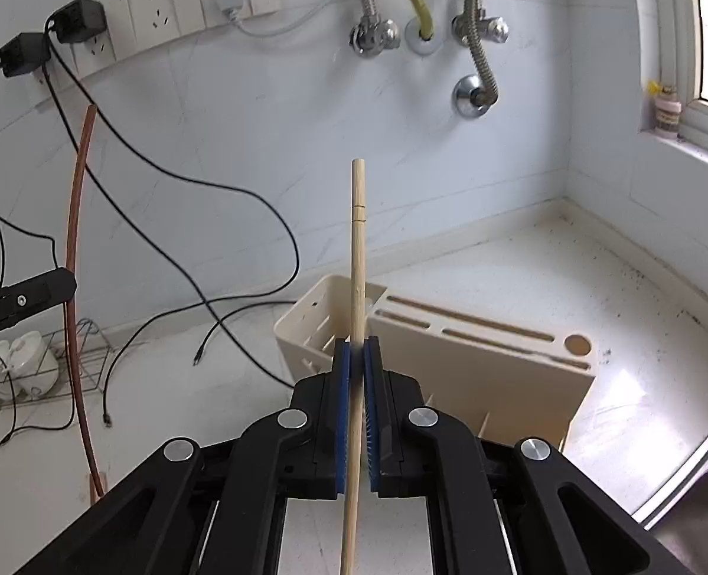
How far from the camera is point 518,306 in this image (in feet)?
1.515

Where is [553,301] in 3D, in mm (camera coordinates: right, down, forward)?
(279, 24, 453)

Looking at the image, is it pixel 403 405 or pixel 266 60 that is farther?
pixel 266 60

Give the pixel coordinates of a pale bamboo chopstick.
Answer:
(356, 253)

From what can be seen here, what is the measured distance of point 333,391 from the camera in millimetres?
94

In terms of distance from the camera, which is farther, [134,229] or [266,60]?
[134,229]

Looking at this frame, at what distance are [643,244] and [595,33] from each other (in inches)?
13.58

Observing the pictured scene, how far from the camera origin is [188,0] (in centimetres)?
28.0

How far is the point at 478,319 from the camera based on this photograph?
23.1 cm

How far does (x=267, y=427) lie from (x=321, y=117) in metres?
0.422

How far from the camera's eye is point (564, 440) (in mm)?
195

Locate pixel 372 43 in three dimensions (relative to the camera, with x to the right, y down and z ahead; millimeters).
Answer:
(22, -280, 350)

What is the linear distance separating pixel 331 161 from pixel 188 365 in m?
0.348

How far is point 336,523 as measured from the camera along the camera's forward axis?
0.282 m

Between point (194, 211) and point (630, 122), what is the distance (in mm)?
653

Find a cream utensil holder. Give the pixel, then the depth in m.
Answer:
[449,353], 0.227 m

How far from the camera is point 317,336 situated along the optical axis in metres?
0.300

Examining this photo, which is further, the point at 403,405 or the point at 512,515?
the point at 403,405

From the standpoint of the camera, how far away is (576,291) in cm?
45.8
